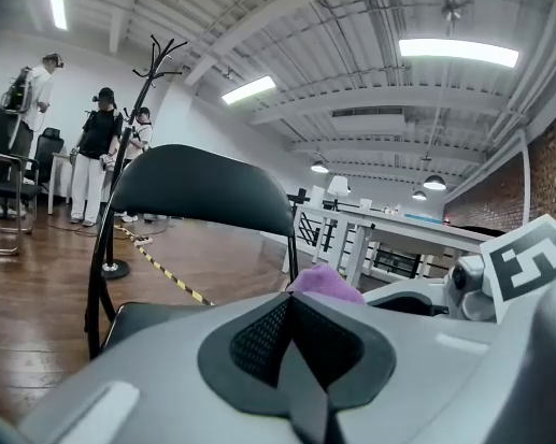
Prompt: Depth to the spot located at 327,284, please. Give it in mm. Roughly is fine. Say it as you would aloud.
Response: One hundred eighteen millimetres

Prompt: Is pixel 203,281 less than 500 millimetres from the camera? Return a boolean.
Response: False

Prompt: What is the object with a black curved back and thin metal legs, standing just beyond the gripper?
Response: It is a black folding chair.

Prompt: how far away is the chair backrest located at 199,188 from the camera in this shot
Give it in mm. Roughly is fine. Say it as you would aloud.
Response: Three hundred fifty-two millimetres

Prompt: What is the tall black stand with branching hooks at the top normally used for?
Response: Hanging coats and hats

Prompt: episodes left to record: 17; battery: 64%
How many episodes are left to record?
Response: 17 episodes

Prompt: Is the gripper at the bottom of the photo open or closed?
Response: The gripper looks closed.

